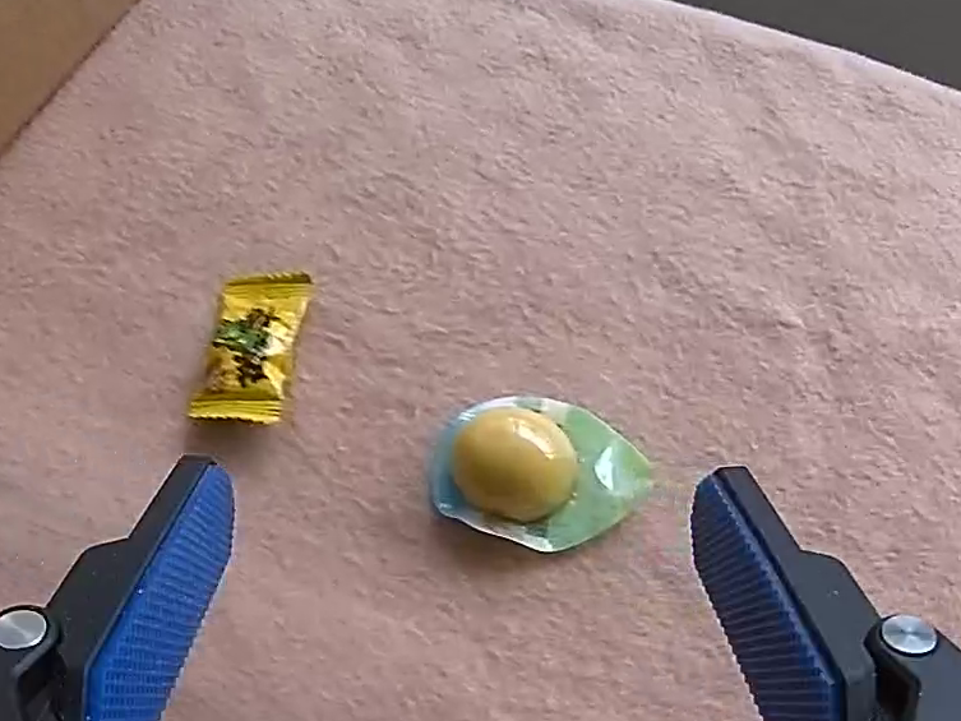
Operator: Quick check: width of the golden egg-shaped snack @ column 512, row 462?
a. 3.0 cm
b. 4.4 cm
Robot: a. 3.0 cm
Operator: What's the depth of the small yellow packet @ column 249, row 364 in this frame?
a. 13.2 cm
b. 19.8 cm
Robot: b. 19.8 cm
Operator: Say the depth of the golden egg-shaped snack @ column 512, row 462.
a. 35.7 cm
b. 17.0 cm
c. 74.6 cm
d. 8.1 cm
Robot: b. 17.0 cm
